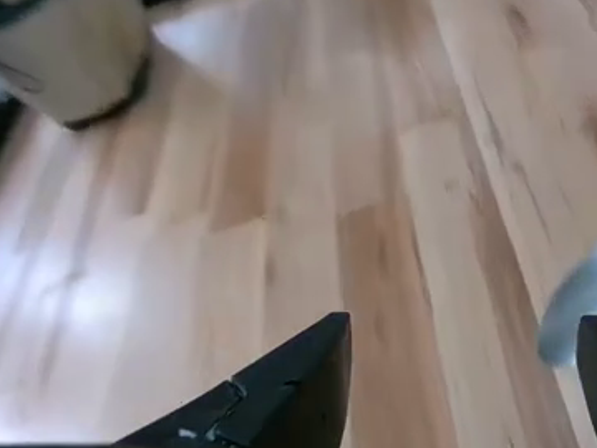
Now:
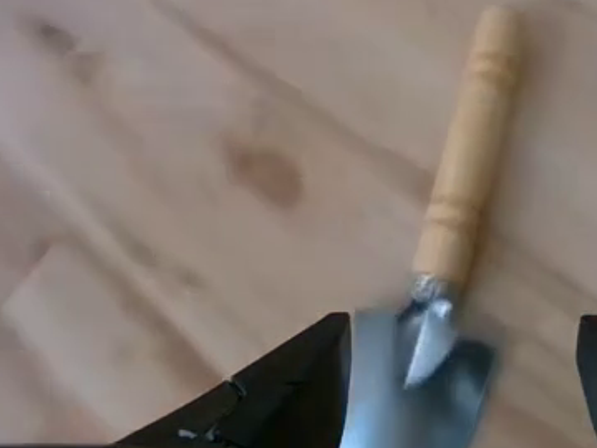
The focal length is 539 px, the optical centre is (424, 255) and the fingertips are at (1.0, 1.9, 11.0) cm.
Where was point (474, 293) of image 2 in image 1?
out of view
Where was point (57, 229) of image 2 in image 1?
[454, 110]
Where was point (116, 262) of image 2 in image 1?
[479, 141]
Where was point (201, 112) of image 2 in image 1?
[582, 84]
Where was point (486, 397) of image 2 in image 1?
out of view
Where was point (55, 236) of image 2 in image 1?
[452, 113]
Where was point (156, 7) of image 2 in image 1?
[591, 25]
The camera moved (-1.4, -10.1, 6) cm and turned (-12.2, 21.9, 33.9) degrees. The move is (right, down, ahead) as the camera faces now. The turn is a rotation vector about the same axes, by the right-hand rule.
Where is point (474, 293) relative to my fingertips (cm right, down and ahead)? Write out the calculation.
Match in image 1: out of view, so can't triangulate
Estimated depth ≈ 17.7 cm
Right of the camera = (x − centre x) × depth / focal length = (474 − 424) × 17.7 / 539 = 1.6 cm
Down from the camera = (y − centre y) × depth / focal length = (293 − 255) × 17.7 / 539 = 1.2 cm
From the fingertips = (right, down, depth) − fingertips = (1.6, 1.2, 17.7) − (1.0, 1.9, 11.0) = (0.6, -0.7, 6.7) cm
Between the fingers? no
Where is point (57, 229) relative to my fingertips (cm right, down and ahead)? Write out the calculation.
Match in image 1: (454, 110)
Lens distortion: small
With the camera's turn undone = (454, 110) rotated by (12.2, -21.9, -33.9) degrees = (104, 40)
Shift in y = 40 − 229 = -189 px
Pixels from centre = 40 − 255 = -215 px
Depth = (focal length × move down − pixels from centre × move ahead) / shift = (539 × (-10.1) − (-215) × 6) / (-189) = (-5443.9 − (-1290)) / (-189) = -4153.9 / (-189) = 22.0 cm
Right of the camera ≈ -15.2 cm
Down from the camera ≈ -1.0 cm
From the fingertips = (right, down, depth) − fingertips = (-15.2, -1.0, 22.0) − (1.0, 1.9, 11.0) = (-16.2, -2.9, 11.0) cm
Between the fingers? no
